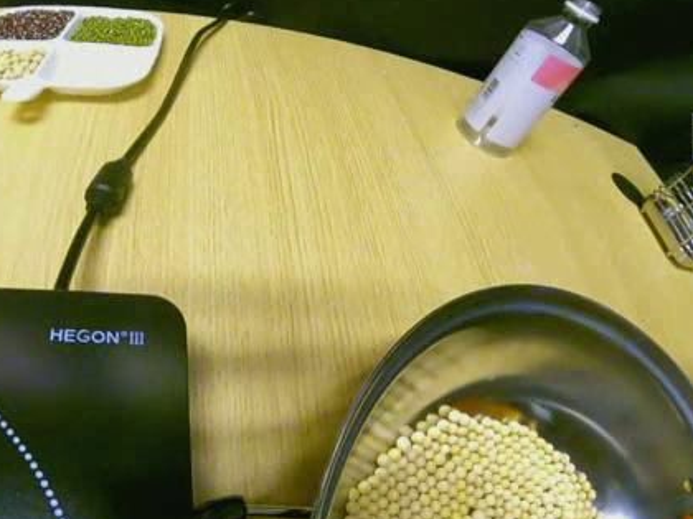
Input: Depth-wise, which is further back, the spot at pixel <149, 345> or the spot at pixel <340, 73>? Tell me briefly.
Output: Farther: the spot at pixel <340, 73>
Input: Checking: how far is the spot at pixel <152, 78> from my camera right now? Answer in a sentence.
Output: That's 36.5 cm.
Input: What distance is the spot at pixel <436, 490> from the camera at? Answer in a sentence.
Output: The depth is 22.0 cm.
Input: The spot at pixel <2, 374> vs the spot at pixel <254, 399>, which is nearer the lens? Tell me briefly.
Output: Looks like the spot at pixel <2, 374>.
